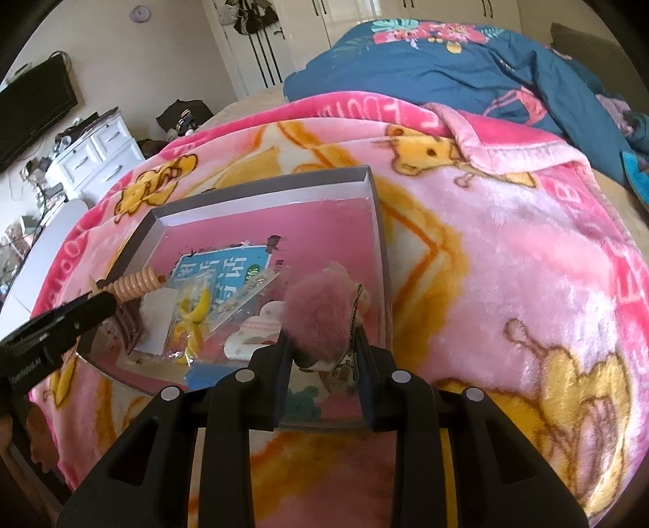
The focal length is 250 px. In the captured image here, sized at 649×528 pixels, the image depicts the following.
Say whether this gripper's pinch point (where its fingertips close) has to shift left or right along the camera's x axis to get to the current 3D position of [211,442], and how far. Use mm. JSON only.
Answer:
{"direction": "left", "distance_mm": 28}

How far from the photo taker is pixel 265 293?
16.4 cm

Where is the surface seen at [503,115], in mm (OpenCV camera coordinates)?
(341, -287, 311)

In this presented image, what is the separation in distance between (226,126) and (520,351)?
674 mm

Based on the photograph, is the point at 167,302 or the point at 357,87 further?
the point at 357,87

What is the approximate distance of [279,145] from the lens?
39.8 centimetres

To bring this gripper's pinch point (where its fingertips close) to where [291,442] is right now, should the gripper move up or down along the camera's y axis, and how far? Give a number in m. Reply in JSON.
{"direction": "down", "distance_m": 0.073}

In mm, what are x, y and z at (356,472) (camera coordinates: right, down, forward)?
(20, 120, 108)

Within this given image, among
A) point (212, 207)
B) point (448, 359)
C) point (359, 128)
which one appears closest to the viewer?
point (448, 359)

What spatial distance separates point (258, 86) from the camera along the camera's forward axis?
97.86 inches

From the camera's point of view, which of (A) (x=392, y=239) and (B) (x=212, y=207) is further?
(B) (x=212, y=207)

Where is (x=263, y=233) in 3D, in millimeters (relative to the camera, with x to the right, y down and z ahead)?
(-61, -35, 252)

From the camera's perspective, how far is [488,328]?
5.49 inches

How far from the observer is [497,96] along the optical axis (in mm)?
288

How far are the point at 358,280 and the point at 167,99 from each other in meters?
2.493

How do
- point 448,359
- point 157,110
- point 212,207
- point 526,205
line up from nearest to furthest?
point 448,359 < point 526,205 < point 212,207 < point 157,110

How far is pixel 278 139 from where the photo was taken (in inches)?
15.55

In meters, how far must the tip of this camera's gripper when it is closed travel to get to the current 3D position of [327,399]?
0.048

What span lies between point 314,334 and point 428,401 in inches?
2.18

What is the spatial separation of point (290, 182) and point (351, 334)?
0.652ft

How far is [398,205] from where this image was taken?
0.772ft

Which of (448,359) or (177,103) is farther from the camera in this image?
(177,103)

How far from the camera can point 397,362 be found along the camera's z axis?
0.148m

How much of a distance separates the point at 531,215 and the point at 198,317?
1.034 feet

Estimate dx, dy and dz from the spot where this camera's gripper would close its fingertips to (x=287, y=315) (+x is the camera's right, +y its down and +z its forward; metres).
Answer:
(-0.017, -0.015, -0.019)

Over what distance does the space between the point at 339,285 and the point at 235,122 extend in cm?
56.8

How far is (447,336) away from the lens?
147mm
